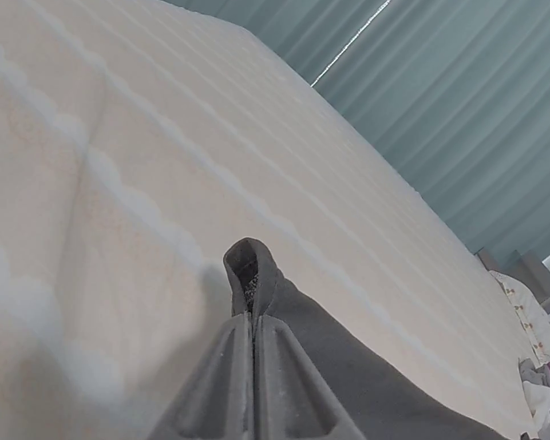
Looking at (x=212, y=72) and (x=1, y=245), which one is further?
(x=212, y=72)

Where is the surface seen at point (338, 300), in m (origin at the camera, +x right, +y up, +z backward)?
(0.048, -0.061, -0.224)

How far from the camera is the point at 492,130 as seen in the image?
3.893 ft

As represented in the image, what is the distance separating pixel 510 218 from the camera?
1.389m

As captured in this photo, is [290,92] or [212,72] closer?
[212,72]

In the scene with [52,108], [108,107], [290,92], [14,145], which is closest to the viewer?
[14,145]

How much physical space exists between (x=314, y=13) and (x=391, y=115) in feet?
1.879

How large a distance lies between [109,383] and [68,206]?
0.076m

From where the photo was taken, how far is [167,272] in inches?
5.29

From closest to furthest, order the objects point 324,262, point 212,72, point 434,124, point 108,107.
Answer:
point 108,107 → point 324,262 → point 212,72 → point 434,124

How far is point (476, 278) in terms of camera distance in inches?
32.35

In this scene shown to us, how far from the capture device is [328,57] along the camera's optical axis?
117.3 cm

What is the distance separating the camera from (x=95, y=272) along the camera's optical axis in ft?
0.355

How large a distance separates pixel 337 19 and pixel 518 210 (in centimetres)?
136.5

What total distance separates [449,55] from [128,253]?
1453 mm

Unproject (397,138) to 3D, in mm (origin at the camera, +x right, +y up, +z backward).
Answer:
(565, 360, -1274)

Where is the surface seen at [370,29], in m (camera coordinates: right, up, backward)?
(0.428, 0.805, -1.088)

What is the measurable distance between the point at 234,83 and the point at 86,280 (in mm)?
375

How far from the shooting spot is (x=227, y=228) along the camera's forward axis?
0.186 metres

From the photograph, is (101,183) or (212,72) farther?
(212,72)

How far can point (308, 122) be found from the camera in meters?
0.554

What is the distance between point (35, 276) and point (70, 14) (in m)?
0.269

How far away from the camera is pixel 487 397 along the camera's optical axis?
312 millimetres
